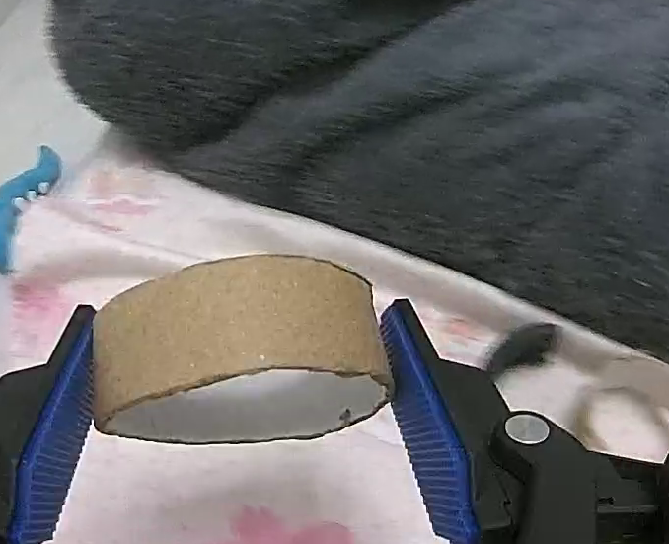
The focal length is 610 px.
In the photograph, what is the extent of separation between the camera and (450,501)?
0.079 meters

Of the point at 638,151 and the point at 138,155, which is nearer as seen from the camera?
the point at 638,151

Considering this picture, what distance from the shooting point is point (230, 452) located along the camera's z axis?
200 millimetres

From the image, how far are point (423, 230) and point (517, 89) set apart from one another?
0.202ft

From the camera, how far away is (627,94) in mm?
193

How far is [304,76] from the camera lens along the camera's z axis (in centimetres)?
23.0

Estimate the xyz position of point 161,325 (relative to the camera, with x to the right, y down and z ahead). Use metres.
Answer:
(-0.028, 0.009, 0.095)

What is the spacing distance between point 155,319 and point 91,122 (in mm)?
1081

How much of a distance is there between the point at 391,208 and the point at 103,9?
0.494 feet

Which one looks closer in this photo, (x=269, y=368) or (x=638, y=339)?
(x=269, y=368)

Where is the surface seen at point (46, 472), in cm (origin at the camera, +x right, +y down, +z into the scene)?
(-4.0, 3.1, 7.8)

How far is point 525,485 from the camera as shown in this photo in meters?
0.075

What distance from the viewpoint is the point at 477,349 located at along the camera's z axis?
8.83 inches

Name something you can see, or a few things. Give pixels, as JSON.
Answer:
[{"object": "brown cardboard tape ring", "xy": [245, 345]}]

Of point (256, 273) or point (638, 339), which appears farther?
point (638, 339)

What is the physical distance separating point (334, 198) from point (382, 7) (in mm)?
79

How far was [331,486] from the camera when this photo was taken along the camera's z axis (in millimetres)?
191

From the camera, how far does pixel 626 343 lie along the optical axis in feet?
0.667
